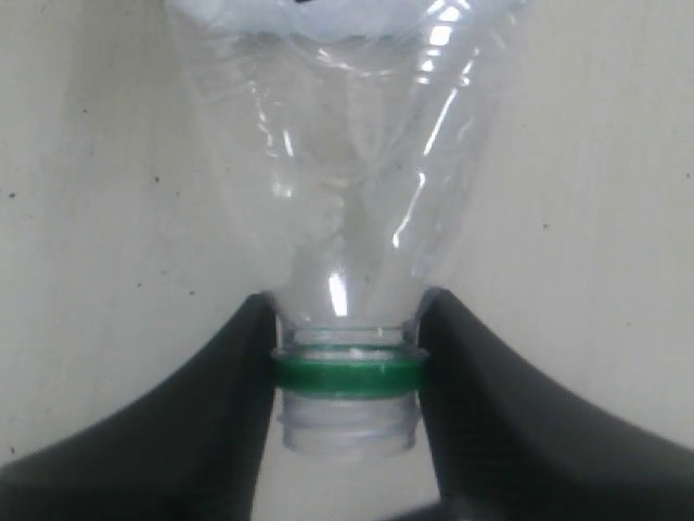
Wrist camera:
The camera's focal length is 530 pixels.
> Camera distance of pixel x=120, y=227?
About 149 mm.
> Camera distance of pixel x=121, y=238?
About 149 mm.
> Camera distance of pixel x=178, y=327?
About 147 mm.
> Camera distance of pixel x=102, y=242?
About 149 mm.
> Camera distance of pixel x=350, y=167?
About 138 mm.
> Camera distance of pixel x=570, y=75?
About 143 mm.
